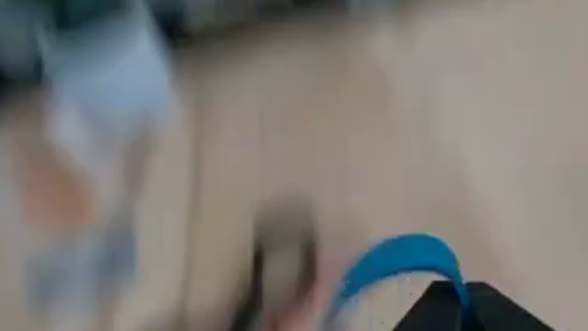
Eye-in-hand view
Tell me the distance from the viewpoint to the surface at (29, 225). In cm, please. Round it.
The z-distance from the camera to the surface at (29, 225) is 49 cm.

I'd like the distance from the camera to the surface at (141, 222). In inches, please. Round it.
The depth of the surface at (141, 222) is 18 in.

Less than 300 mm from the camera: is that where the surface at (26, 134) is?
No.

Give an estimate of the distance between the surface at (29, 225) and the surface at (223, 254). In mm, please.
The surface at (29, 225) and the surface at (223, 254) sit about 182 mm from each other.

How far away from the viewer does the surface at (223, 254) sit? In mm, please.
The depth of the surface at (223, 254) is 391 mm.

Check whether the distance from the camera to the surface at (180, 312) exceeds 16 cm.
Yes.

